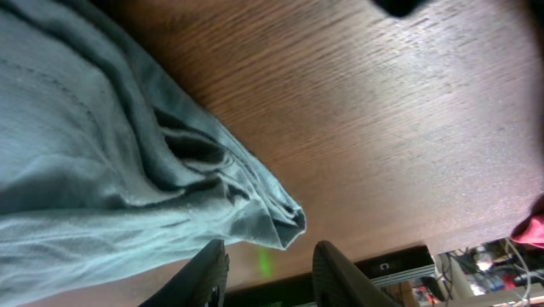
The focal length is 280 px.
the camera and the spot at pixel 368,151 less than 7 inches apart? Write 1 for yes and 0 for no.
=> 1
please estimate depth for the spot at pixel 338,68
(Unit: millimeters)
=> 98 millimeters
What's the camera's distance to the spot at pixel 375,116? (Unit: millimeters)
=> 121 millimeters
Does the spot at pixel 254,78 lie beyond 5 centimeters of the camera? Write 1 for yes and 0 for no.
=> 1
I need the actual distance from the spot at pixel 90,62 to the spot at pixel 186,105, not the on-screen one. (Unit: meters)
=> 0.030 meters
